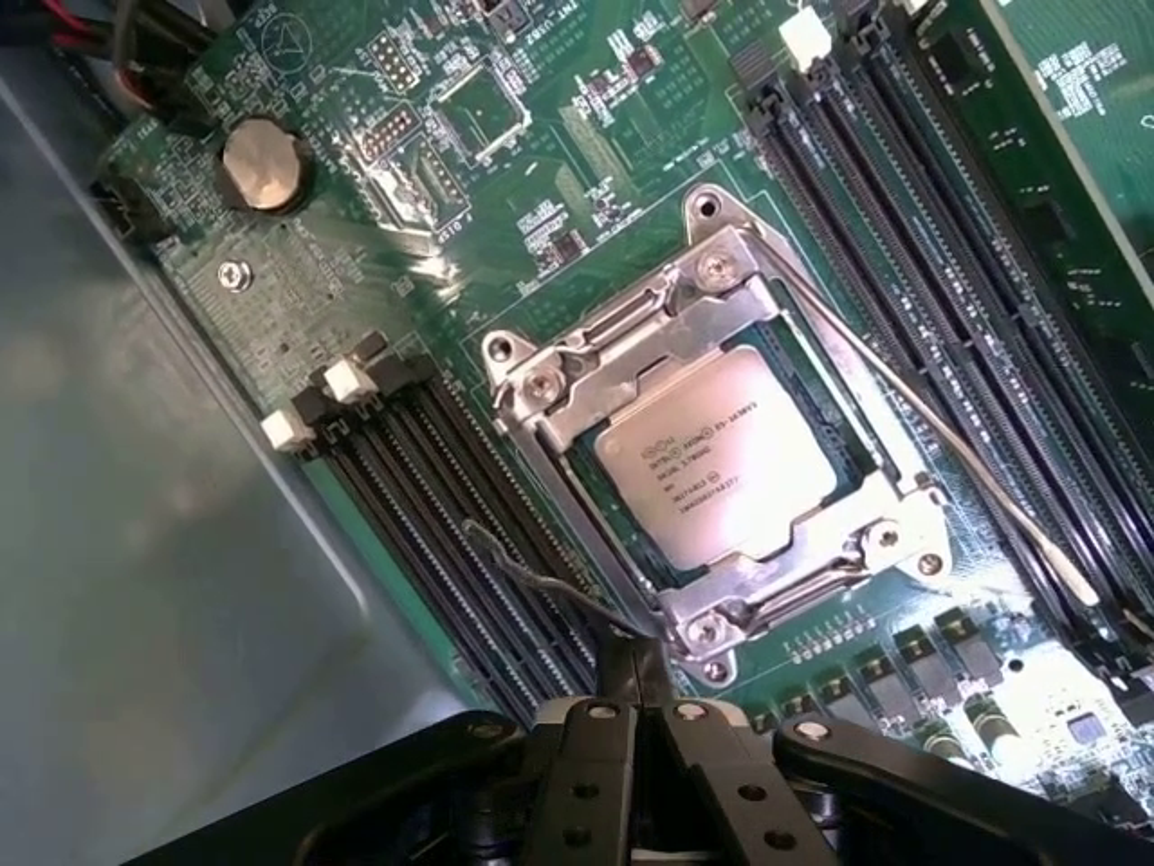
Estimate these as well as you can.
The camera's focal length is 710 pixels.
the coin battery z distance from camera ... 16.3 cm.
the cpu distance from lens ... 15.7 cm.
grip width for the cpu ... 4.3 cm.
